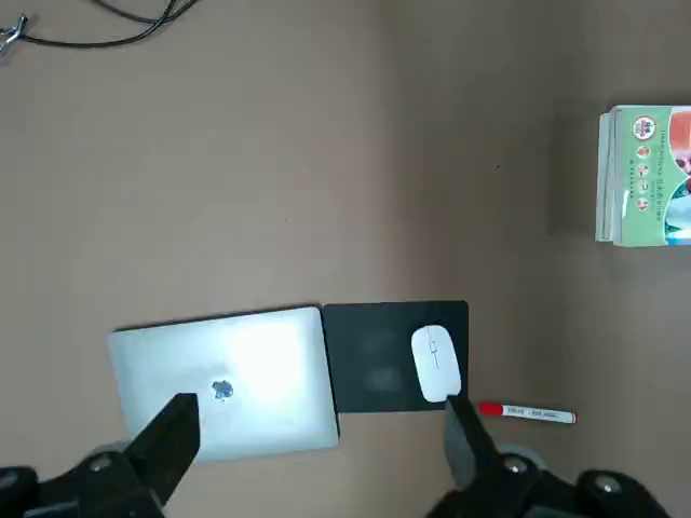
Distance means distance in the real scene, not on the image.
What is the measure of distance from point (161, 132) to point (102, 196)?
0.404 ft

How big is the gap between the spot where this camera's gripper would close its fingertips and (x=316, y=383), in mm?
461

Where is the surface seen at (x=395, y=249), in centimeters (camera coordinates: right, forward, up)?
(6.7, 58.7, 2.1)

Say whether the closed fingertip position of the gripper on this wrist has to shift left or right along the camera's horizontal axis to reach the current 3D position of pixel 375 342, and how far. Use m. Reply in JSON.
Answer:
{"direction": "right", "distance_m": 0.048}

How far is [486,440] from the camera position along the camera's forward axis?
0.109 meters

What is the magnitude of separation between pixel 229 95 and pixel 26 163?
0.970 ft

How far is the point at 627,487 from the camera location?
8.7 centimetres

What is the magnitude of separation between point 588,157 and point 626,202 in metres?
0.082

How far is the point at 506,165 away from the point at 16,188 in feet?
2.221

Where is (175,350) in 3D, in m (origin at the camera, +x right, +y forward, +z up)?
(-0.244, 0.592, -0.121)

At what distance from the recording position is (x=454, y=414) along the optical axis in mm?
125

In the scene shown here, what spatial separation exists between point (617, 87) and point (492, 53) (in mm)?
176

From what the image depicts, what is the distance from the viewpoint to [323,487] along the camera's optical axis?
24.74 inches

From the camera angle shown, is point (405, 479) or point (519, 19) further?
point (405, 479)

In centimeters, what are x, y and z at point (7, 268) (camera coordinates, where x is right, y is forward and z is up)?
(-48.1, 58.6, -0.4)

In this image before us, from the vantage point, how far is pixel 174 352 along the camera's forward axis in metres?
0.592

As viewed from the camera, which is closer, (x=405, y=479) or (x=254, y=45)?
(x=254, y=45)

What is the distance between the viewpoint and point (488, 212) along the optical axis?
58.1 centimetres

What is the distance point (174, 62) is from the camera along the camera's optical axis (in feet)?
1.825

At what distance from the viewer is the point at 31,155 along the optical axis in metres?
0.569

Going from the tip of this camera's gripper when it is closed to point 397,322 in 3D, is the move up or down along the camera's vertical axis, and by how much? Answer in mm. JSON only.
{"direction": "down", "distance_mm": 31}

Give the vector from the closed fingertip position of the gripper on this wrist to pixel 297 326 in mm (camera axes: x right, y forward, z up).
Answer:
(-62, 433, -36)

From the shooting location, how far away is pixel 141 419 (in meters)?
0.603

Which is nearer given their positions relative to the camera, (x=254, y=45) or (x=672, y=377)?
(x=254, y=45)

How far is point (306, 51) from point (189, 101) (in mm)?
171
